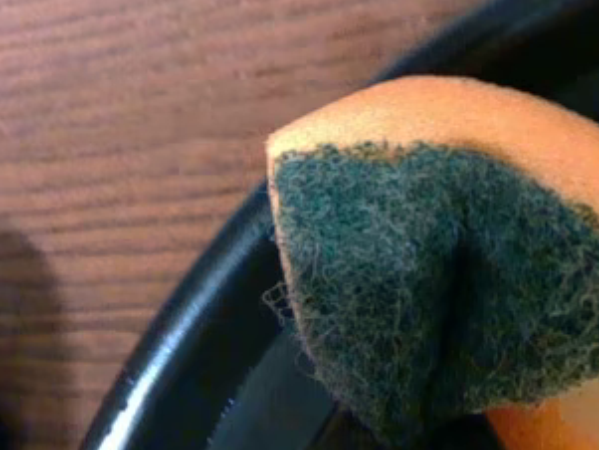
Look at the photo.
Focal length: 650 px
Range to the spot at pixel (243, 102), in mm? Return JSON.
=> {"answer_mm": 150}
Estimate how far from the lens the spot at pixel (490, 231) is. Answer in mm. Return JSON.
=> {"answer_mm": 70}
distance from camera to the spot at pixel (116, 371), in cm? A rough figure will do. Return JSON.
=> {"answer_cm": 16}
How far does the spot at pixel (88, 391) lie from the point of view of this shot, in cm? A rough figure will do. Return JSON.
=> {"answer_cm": 16}
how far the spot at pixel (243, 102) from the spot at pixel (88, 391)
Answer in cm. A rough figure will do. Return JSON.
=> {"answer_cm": 7}
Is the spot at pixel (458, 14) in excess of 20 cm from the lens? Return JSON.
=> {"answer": false}
